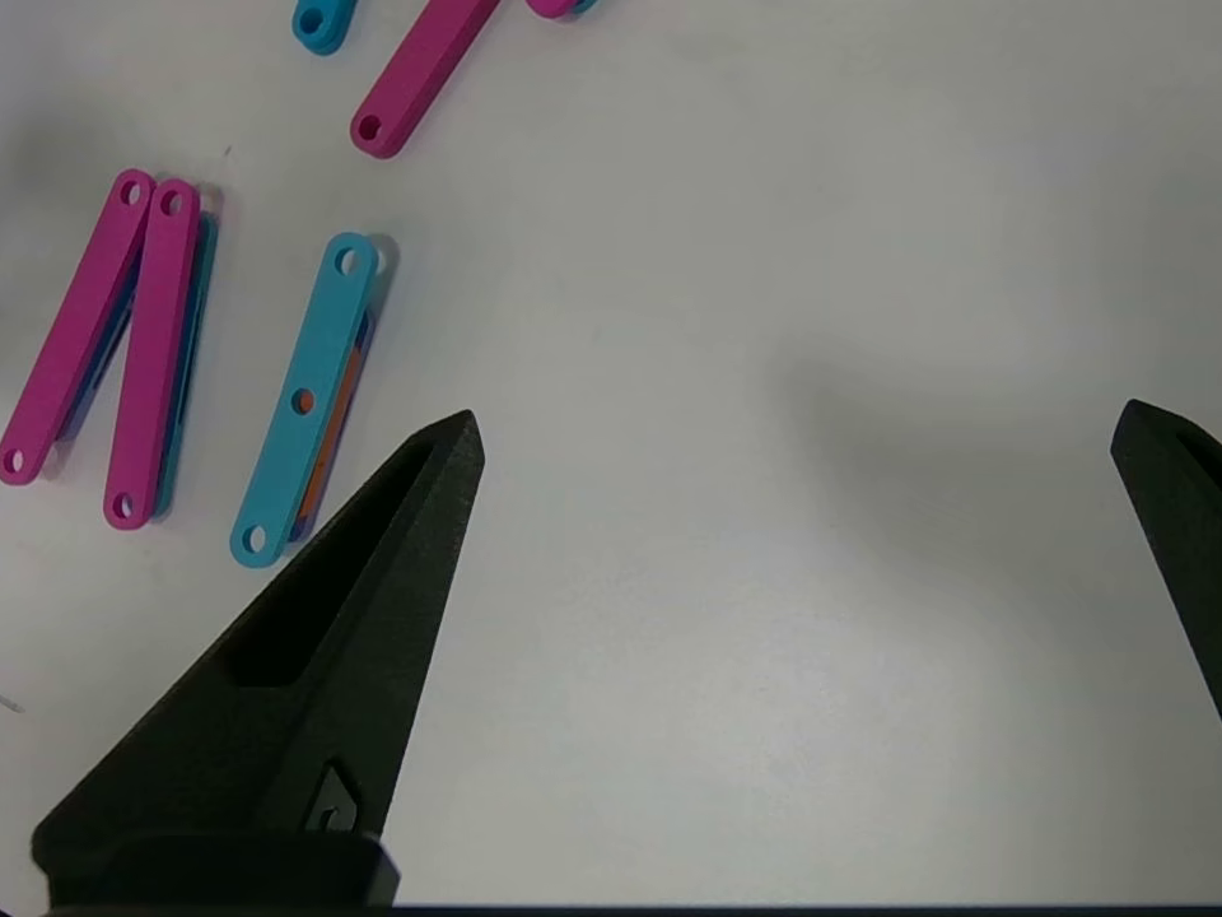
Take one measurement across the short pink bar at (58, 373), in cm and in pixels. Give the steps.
Physical span ≈ 12.9 cm
Edge pixels: (10, 484), (146, 175)
Span in the image = √((146 − 10)² + (484 − 175)²) = 338 px
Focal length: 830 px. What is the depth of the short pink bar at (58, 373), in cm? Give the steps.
Depth = focal length × physical span / span in the image = 830 × 12.9 / 338 = 31.7 cm
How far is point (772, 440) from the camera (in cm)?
25.0
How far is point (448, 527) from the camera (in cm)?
11.5
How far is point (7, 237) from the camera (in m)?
0.338
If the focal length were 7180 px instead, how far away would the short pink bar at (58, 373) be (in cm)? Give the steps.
Depth = focal length × physical span / span in the image = 7180 × 12.9 / 338 = 274.0 cm
